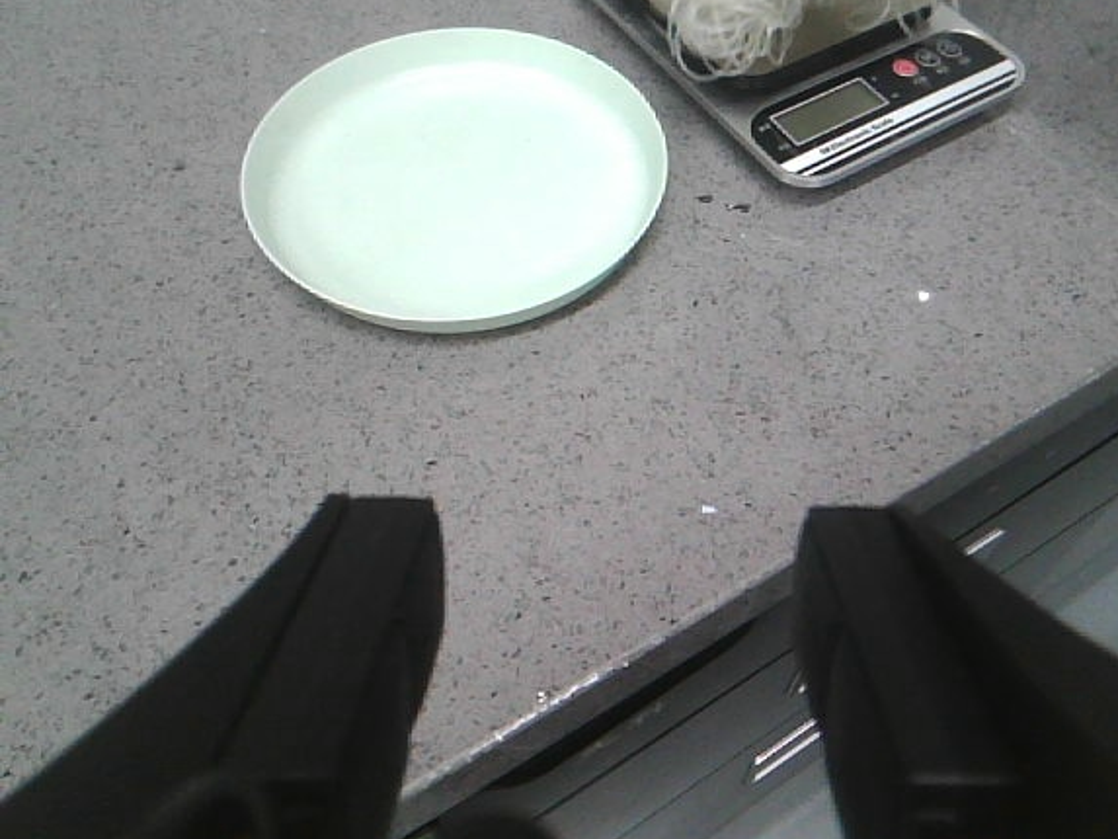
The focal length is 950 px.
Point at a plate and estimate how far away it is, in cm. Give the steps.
Location: (453, 180)
Edge pixels: (240, 180), (664, 180)
Span in the image = 664 - 240 = 424 px
Real span: about 17.9 cm
Distance = focal length * real span / span in the image = 950 * 17.9 / 424 = 40.1 cm
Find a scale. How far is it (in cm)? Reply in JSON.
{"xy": [855, 102], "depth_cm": 44.2}
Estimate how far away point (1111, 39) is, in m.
0.509
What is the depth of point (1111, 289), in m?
0.405
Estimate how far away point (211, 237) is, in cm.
41.4
